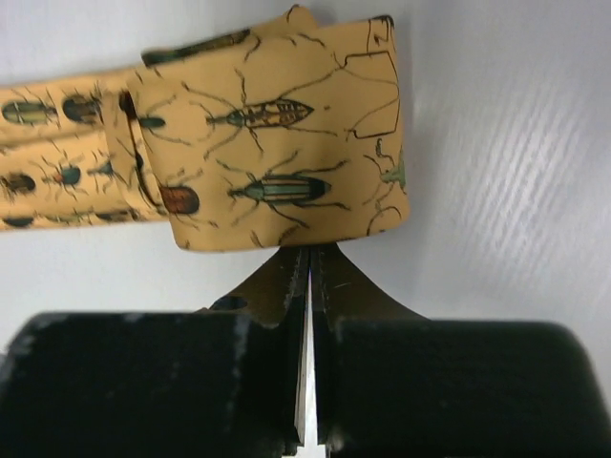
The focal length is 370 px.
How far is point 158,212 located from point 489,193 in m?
0.133

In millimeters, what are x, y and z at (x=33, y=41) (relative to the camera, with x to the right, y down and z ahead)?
(-136, -95, 177)

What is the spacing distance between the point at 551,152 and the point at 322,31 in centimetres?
8.9

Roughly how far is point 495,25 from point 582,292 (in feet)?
0.325

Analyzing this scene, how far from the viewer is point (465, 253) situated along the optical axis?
0.470 ft

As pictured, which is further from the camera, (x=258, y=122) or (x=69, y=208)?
(x=69, y=208)

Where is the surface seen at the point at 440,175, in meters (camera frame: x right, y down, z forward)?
(0.048, -0.023, 0.140)

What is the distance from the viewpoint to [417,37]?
13.2 cm

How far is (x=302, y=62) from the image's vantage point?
0.126 meters

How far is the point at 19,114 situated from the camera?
0.527ft

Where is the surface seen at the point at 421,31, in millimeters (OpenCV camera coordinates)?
(38, -74, 131)

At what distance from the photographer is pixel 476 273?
143 millimetres

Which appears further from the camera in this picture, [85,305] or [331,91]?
[85,305]

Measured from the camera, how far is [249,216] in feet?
0.443

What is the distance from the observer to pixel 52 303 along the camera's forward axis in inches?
8.42

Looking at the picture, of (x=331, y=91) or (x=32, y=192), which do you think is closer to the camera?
(x=331, y=91)

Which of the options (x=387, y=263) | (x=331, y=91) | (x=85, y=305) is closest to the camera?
(x=331, y=91)

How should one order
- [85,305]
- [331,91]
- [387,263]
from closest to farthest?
[331,91], [387,263], [85,305]

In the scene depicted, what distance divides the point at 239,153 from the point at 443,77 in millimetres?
78

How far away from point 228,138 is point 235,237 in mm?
36

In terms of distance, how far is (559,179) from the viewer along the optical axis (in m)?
0.129

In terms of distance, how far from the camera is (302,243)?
132mm

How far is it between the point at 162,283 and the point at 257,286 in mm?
113
